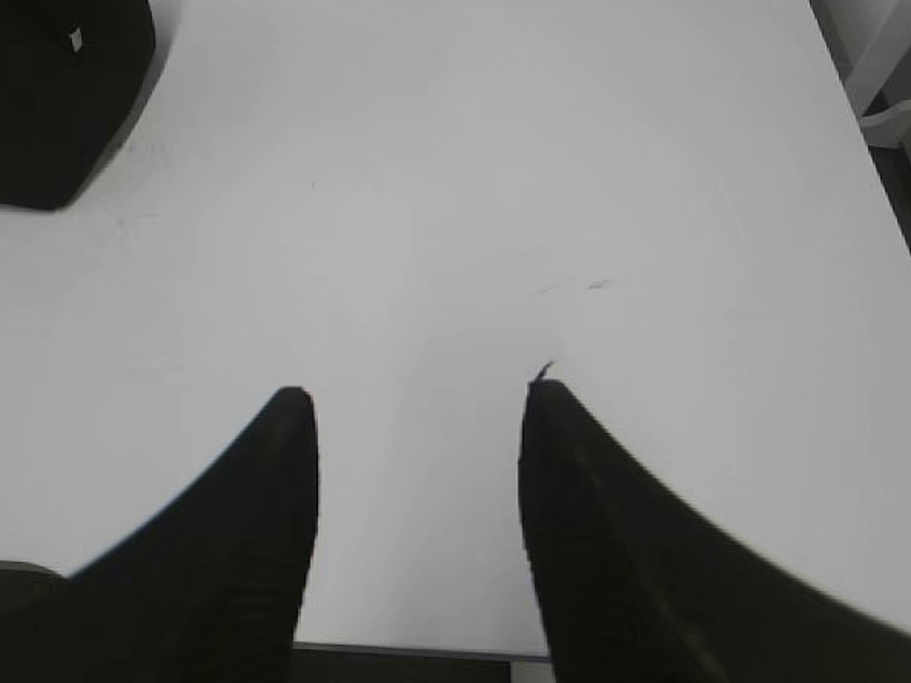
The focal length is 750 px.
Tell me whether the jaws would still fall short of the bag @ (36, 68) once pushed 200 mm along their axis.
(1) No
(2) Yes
(2) Yes

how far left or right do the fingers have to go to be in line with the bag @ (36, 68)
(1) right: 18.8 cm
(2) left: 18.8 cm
(2) left: 18.8 cm

